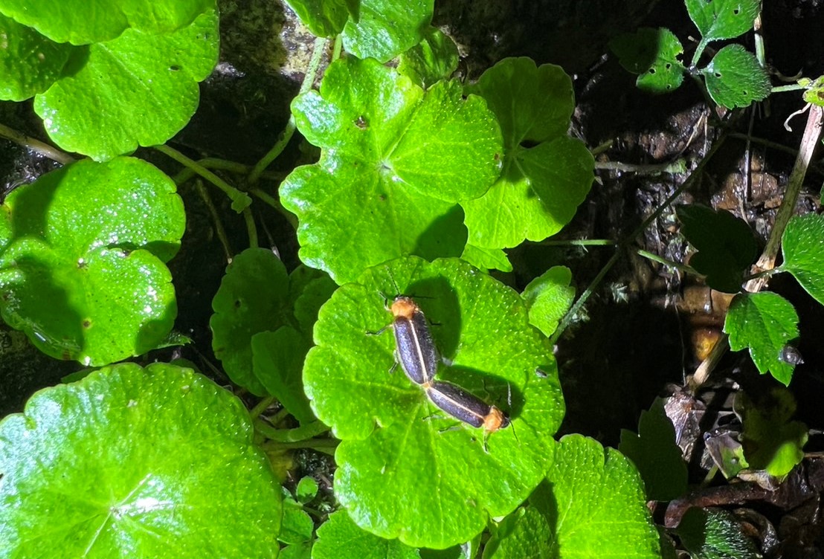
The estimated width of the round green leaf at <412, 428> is 1.4 in.
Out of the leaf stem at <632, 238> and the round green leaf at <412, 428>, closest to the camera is the round green leaf.
